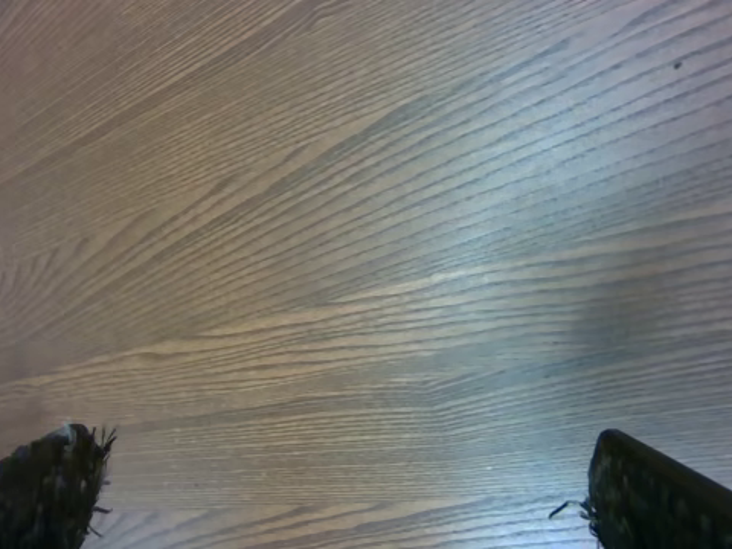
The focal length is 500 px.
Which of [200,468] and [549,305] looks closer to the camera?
[549,305]

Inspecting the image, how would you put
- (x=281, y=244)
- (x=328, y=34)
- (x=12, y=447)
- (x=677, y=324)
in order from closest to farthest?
(x=677, y=324)
(x=328, y=34)
(x=281, y=244)
(x=12, y=447)

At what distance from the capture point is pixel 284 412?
0.413m

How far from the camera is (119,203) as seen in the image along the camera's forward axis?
1.497ft

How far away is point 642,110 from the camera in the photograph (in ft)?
0.950

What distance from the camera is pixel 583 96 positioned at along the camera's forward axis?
0.300 m

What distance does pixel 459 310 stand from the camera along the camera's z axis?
345 millimetres

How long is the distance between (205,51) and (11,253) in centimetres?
32.9

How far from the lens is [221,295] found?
0.423 metres

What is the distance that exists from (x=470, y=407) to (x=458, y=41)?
24.8 centimetres

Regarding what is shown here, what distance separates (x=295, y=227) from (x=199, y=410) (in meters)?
0.198

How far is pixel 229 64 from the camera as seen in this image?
15.47 inches

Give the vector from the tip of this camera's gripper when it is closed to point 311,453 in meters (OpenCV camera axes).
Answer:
(-0.042, 0.113, 0.312)

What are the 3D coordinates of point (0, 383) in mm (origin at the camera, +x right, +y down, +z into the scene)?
(-428, 128, 563)

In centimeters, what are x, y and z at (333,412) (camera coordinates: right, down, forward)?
(-2.6, 11.0, 39.4)

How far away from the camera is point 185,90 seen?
41.2 cm

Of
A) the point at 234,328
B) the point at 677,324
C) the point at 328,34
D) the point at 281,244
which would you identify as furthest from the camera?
the point at 234,328

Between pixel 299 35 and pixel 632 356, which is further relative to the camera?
pixel 299 35

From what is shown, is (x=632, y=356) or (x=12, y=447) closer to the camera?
(x=632, y=356)

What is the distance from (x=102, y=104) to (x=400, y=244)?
1.038ft

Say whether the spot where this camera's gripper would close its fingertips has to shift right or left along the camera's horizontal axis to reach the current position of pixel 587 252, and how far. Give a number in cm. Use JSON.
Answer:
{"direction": "right", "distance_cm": 14.0}

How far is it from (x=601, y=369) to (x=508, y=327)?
2.43 inches

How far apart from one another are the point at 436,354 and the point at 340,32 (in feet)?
0.792

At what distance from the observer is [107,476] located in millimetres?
509

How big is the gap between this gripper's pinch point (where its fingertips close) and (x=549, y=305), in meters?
0.258

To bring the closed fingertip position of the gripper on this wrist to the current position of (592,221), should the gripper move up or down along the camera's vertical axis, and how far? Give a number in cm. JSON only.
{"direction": "up", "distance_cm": 6.7}

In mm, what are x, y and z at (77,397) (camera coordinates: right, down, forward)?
(-306, 130, 513)
